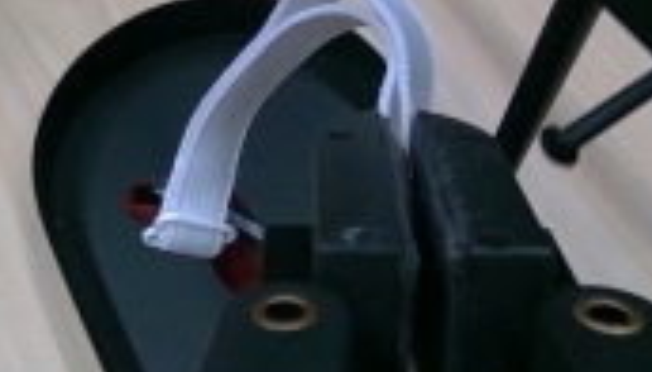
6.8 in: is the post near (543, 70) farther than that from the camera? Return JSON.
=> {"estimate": true}
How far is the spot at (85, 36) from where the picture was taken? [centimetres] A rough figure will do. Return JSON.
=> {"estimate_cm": 38}
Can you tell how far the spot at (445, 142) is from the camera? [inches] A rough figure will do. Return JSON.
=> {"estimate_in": 4}
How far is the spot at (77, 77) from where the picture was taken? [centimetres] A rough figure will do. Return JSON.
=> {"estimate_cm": 34}
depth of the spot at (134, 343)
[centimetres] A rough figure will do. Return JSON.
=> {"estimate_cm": 31}
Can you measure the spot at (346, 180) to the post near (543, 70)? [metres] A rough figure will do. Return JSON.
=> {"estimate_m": 0.15}
